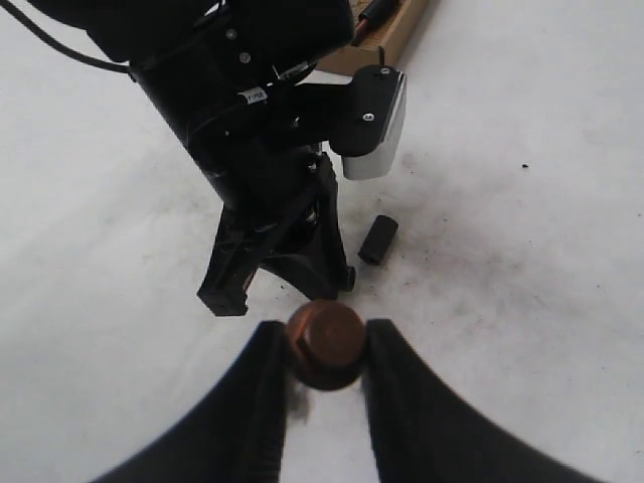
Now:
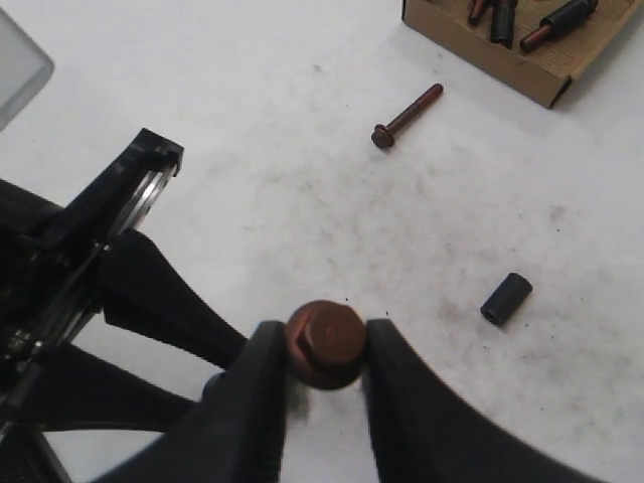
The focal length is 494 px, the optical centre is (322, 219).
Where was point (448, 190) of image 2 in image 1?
hidden
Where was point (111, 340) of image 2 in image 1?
[39, 391]
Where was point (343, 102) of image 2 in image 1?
hidden
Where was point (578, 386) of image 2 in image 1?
[459, 293]
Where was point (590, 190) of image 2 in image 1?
[431, 133]
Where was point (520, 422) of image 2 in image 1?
[416, 340]
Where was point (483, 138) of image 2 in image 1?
hidden
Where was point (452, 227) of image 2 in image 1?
hidden
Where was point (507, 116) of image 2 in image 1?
hidden
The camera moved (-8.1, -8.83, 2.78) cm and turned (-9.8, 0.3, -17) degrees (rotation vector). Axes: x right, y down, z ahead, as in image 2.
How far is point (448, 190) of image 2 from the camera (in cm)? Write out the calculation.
Same point in image 1: hidden, so can't triangulate
Estimated depth ≈ 37.4 cm
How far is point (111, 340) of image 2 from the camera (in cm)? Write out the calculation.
Same point in image 1: (39, 391)
Lens distortion: small
Without the rotation = (39, 391) rotated by (9.8, -0.3, 17) degrees = (19, 216)
Disparity in y = 216 − 340 = -124 px
Pixels from centre = 216 − 219 = -3 px
Depth = (focal length × move down − pixels from centre × move ahead) ÷ disparity = (494 × (-8.83) − (-3) × 2.78) ÷ (-124) = (-4362.02 − (-8.34)) ÷ (-124) = -4353.68 ÷ (-124) = 35.1 cm
